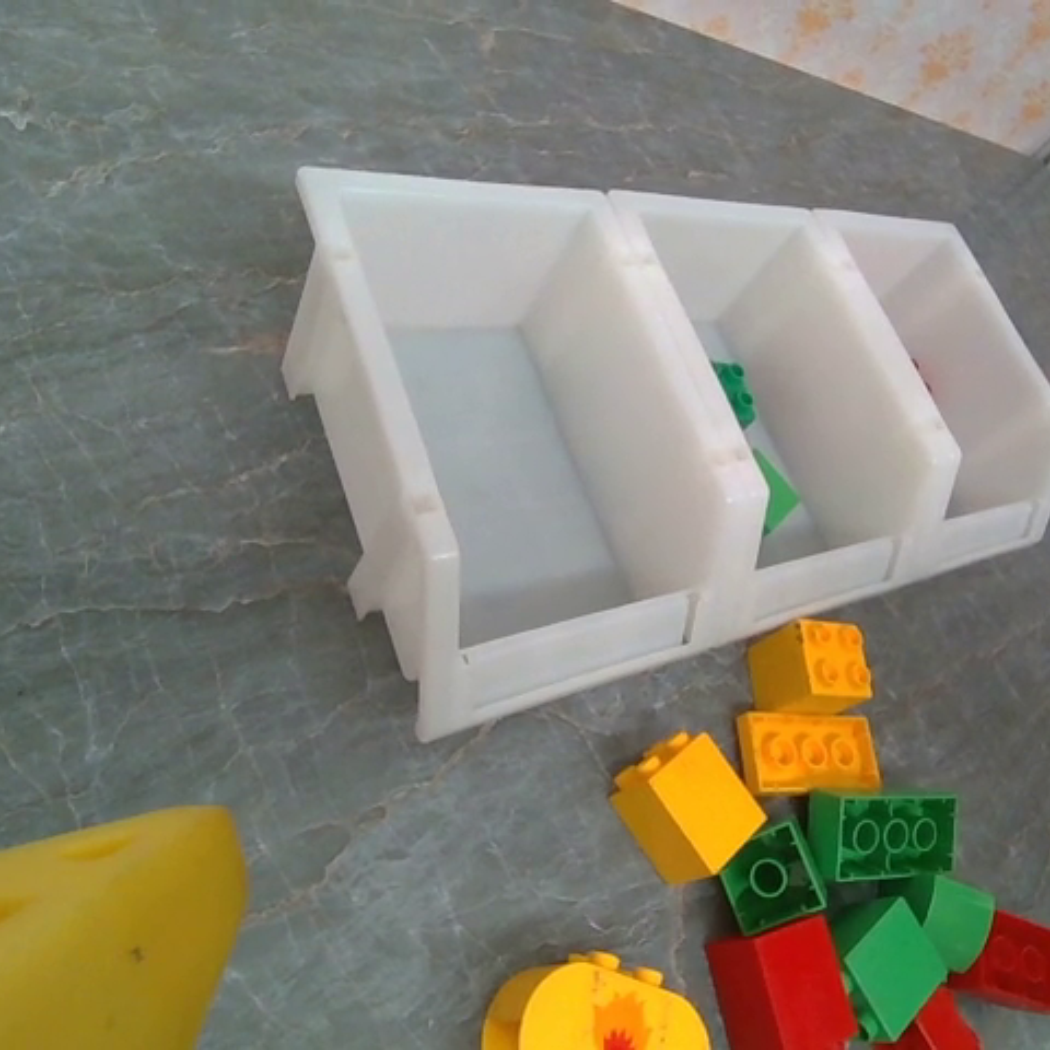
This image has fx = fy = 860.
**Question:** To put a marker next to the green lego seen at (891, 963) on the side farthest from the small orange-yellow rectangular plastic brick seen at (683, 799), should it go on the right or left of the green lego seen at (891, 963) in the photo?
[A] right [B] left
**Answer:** [A] right

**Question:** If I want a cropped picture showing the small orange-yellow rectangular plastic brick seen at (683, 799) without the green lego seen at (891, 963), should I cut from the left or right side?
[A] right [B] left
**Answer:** [A] right

